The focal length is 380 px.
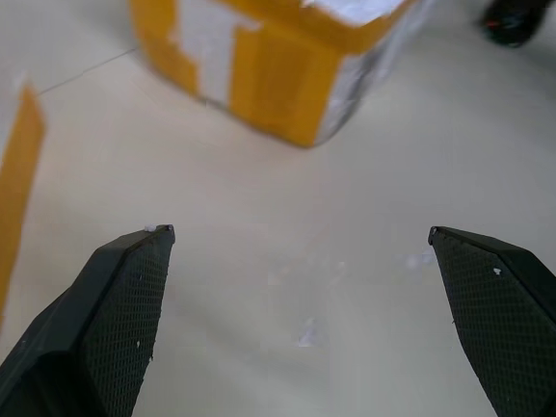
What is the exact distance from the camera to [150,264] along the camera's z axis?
8.4cm

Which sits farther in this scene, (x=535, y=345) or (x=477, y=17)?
(x=477, y=17)

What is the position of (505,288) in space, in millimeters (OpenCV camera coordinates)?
(42, 15, 70)

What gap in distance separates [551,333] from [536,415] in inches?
0.56

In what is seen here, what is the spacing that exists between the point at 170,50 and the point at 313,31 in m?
0.111

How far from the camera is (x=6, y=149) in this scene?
7.64 inches

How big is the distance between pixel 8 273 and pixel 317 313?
157 mm

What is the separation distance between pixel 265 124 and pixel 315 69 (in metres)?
0.062

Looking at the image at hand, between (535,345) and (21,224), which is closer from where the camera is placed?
(535,345)

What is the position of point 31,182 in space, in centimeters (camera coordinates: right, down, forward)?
(-14.4, -1.5, 21.8)

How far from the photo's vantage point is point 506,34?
0.366 m

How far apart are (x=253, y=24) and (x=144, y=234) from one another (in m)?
0.149

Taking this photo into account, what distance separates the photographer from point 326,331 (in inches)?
7.36

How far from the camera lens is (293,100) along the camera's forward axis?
0.740 feet

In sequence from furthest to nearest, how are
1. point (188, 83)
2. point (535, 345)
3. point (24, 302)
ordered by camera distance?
point (188, 83) > point (24, 302) > point (535, 345)

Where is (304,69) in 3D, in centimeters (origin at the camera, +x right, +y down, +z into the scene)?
(1.4, -7.4, 20.4)

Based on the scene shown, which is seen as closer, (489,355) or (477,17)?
(489,355)

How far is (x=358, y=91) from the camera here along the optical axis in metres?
0.246

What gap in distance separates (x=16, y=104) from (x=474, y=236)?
23.5 centimetres

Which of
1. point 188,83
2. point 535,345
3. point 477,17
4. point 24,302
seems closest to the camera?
point 535,345

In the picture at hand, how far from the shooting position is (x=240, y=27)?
0.202m

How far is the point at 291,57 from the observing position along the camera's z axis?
200mm

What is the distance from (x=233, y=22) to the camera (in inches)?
7.95
